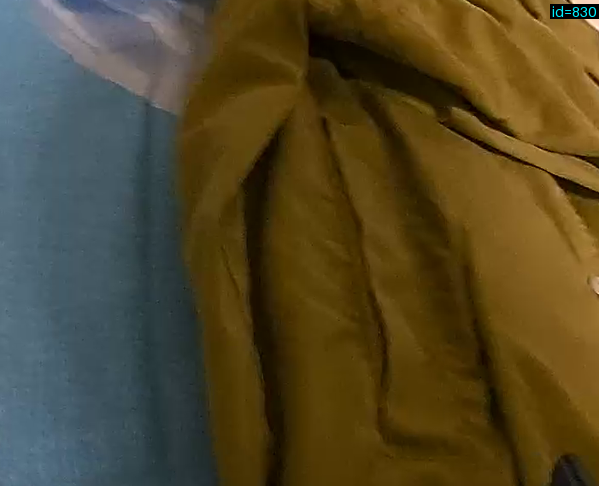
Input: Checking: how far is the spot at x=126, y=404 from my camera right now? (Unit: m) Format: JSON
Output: {"result_m": 0.127}
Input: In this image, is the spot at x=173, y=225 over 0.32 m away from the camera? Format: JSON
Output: {"result": false}
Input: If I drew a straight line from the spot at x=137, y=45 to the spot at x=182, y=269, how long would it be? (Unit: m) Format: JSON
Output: {"result_m": 0.112}
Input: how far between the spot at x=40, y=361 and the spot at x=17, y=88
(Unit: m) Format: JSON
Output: {"result_m": 0.105}
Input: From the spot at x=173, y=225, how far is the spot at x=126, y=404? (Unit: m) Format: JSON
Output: {"result_m": 0.061}
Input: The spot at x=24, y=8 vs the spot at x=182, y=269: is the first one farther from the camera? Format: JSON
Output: {"result": true}
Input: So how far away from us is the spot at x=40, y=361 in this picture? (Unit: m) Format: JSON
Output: {"result_m": 0.123}
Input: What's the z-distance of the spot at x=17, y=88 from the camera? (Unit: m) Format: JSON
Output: {"result_m": 0.170}
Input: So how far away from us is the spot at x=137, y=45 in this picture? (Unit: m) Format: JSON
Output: {"result_m": 0.210}
